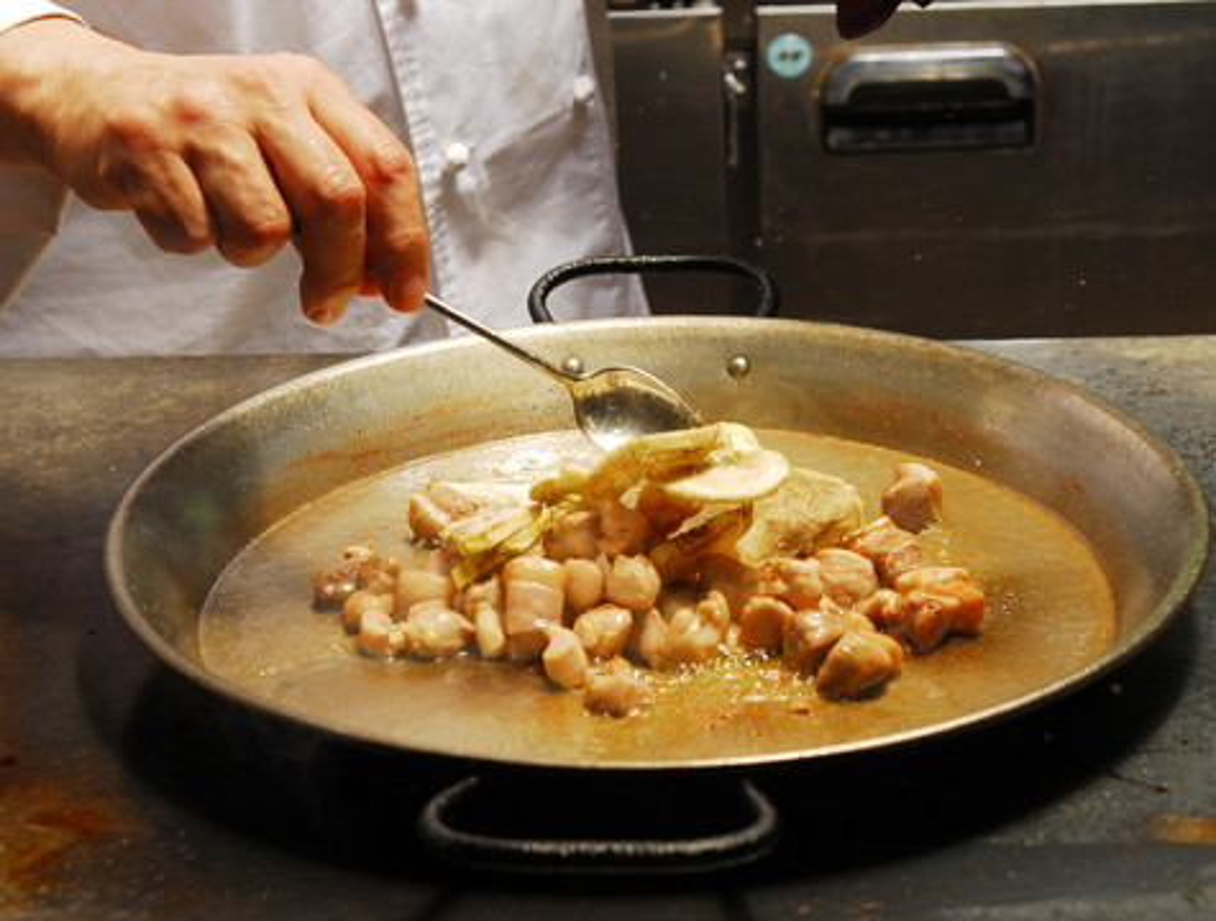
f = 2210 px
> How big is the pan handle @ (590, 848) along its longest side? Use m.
0.097
